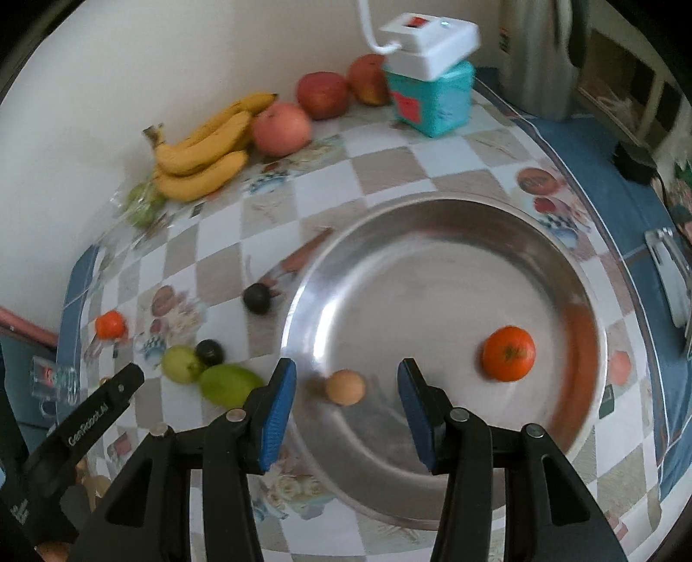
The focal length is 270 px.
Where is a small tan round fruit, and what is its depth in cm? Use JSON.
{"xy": [344, 387], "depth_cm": 16.7}
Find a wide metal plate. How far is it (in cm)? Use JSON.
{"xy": [424, 278], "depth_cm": 19.6}
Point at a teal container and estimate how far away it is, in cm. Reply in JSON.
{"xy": [433, 108], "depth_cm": 20.6}
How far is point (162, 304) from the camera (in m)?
0.27
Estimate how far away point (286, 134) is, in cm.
25.7
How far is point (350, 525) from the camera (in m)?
0.14
